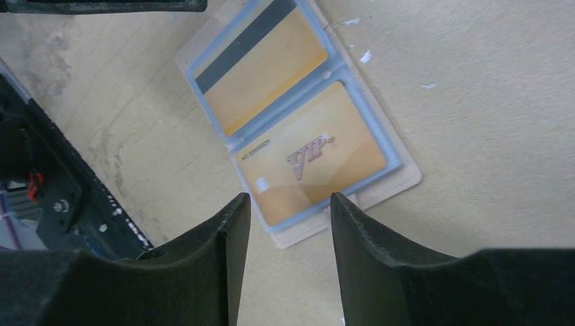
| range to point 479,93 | 14.3 centimetres |
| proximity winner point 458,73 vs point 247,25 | point 458,73 |
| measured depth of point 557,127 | 13.2 centimetres |
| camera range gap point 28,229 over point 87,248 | 5.0 centimetres |
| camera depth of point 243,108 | 20.2 centimetres |
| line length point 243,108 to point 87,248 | 23.7 centimetres |
